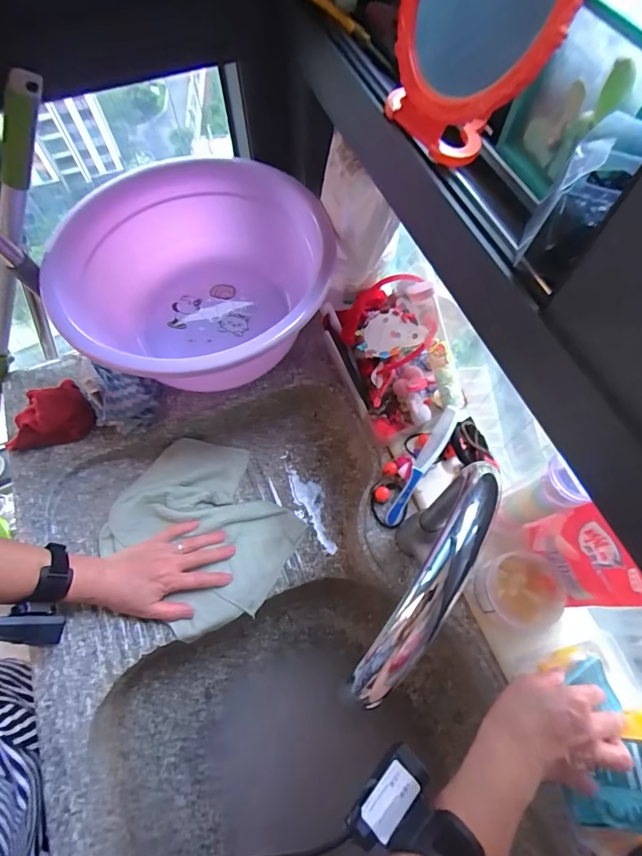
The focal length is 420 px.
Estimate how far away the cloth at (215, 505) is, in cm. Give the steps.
Edge pixels: (142, 473), (262, 605)
True size ~ 26.9 cm
Size in pixels = sqrt((262 - 142)**2 + (605 - 473)**2) = 178 px
Distance from the camera = focal length * true size / size in pixels = 420 * 26.9 / 178 = 63.5 cm
